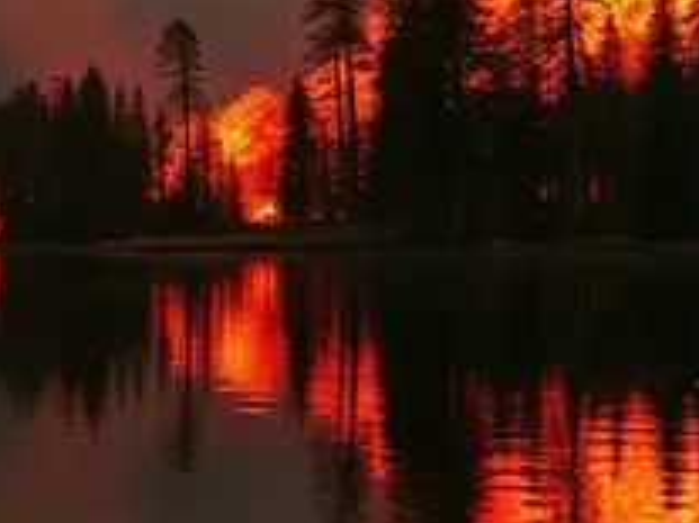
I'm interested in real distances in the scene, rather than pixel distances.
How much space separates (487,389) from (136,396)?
889 centimetres

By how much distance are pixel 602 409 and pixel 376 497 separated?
11.0 meters

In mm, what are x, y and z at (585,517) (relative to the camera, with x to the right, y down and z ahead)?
(3566, 3911, 25475)

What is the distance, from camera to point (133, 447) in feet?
110

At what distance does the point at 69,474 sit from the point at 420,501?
23.4ft

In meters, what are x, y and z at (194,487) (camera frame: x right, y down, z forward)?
(-2.82, 4.07, 28.97)

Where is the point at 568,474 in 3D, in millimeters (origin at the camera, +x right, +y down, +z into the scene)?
(3808, 3725, 29200)

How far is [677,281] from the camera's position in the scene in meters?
81.0

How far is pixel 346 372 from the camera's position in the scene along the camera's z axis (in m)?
45.1

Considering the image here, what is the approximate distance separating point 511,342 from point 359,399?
13.2 m

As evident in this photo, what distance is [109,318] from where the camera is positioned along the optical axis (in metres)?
67.0

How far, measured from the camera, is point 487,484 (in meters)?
28.4

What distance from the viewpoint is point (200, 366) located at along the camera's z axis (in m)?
47.7

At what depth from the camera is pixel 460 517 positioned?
25.7m

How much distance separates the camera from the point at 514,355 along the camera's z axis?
48.0 m

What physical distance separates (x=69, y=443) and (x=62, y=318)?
34.8 metres

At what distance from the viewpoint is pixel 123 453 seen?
107ft

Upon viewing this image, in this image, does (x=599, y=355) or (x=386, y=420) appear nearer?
(x=386, y=420)

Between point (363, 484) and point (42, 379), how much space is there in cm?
1870
